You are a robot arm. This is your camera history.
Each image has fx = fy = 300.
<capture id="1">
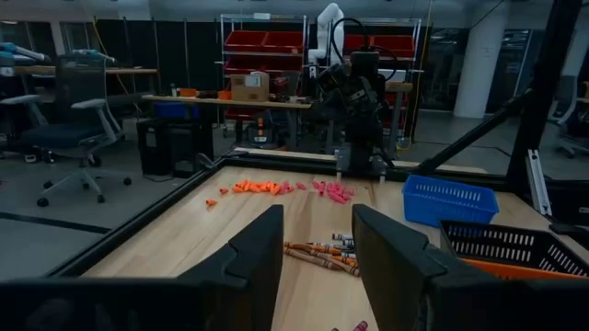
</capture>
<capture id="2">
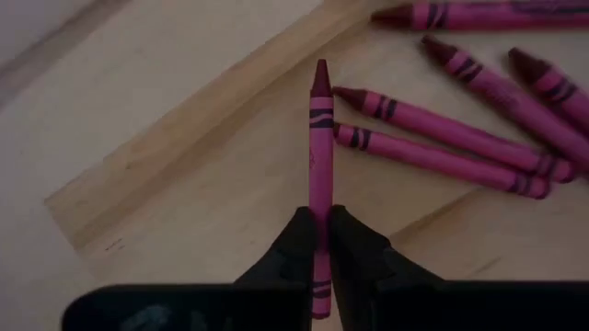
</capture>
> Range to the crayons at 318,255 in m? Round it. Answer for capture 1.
0.4
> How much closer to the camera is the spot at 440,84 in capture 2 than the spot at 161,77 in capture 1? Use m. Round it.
4.4
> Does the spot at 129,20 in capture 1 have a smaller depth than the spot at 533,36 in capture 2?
No
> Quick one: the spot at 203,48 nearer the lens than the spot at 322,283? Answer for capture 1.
No
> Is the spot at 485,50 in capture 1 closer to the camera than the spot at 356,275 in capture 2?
No
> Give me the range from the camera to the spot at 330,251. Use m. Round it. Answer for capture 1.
0.4
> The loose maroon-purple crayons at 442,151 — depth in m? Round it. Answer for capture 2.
0.1
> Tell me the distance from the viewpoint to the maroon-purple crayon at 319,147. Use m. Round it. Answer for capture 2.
0.1
